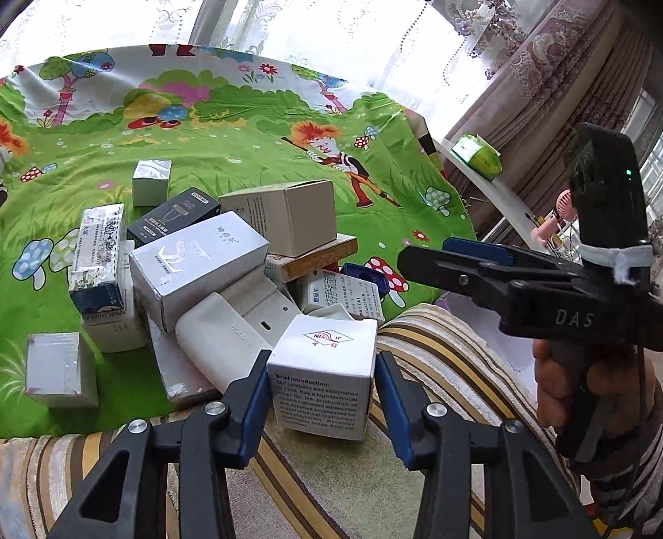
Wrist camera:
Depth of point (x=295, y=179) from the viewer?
38.3 centimeters
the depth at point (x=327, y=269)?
24.1 centimeters
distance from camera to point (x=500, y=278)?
10.1 centimeters
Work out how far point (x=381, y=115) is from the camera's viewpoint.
54.4 centimeters
